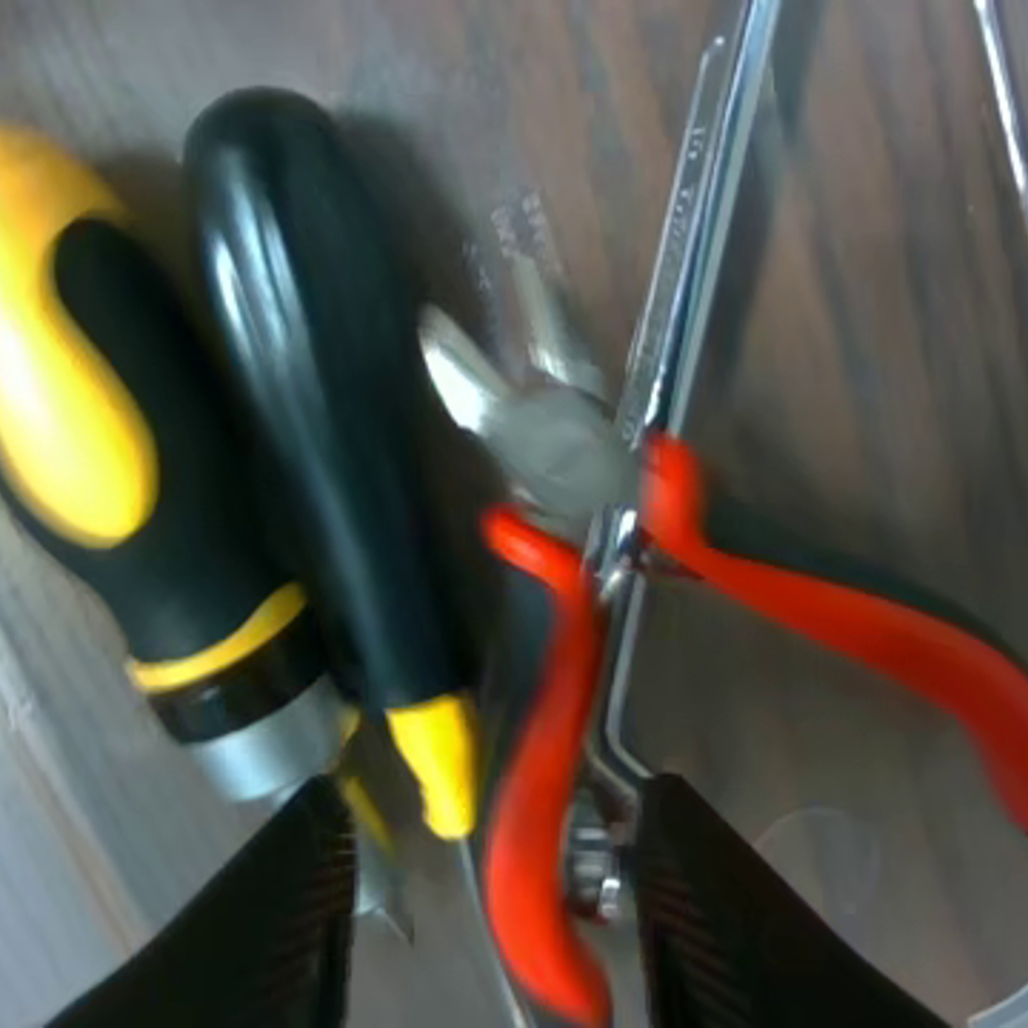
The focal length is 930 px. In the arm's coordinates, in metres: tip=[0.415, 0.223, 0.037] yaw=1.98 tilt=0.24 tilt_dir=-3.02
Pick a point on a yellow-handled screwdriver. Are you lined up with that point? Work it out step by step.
Yellow-handled screwdriver: at (38, 298)
Where the gripper would land: (476, 737)
Error right in the picture ≈ -0.047 m
Error up in the picture ≈ 0.055 m
Picture right, in the arm's axes = (cos(yaw), sin(yaw)) = (cos(1.98), sin(1.98)) = (-0.398, 0.917)
Picture up, in the arm's axes = (-sin(yaw), cos(yaw)) = (-0.917, -0.398)
Move = error right · picture right + error up · picture up = -0.047 · (-0.398, 0.917) + 0.055 · (-0.917, -0.398) = (-0.032, -0.065) m
Target = tip + move = (0.415, 0.223) + (-0.032, -0.065) = (0.383, 0.158) m
Distance to move = √((-0.032)² + (-0.065)²) = 0.072 m
Lined up (within 0.02 m)? 0.072 ≥ 0.02, so no
